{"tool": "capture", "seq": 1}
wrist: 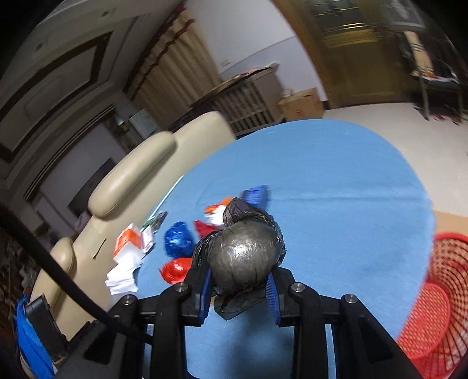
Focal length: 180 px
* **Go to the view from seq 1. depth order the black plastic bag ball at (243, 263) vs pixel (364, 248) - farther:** pixel (364, 248)
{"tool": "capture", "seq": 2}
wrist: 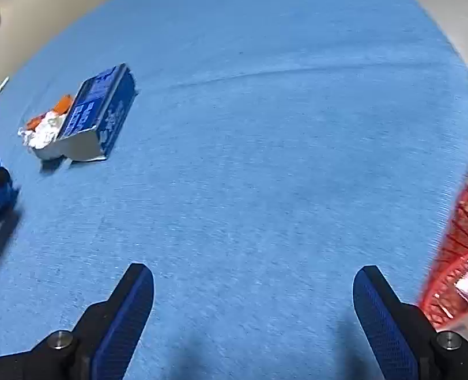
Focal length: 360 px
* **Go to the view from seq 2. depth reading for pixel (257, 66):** 30.3 cm
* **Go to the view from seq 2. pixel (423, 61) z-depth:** 23.1 cm
